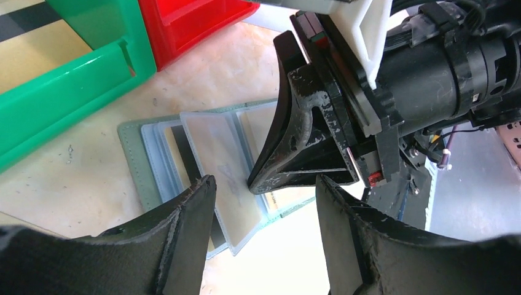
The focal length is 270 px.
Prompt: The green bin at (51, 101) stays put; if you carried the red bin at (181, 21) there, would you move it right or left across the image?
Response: Left

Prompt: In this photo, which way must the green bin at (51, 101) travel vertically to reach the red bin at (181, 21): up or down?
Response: Up

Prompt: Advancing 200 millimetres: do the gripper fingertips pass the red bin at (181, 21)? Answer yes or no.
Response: Yes

